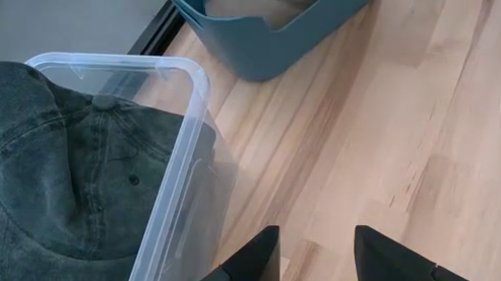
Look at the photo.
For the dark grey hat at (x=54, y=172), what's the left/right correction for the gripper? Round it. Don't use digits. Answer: Left by seventeen centimetres
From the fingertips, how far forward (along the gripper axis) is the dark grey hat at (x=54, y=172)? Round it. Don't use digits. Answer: Eleven centimetres
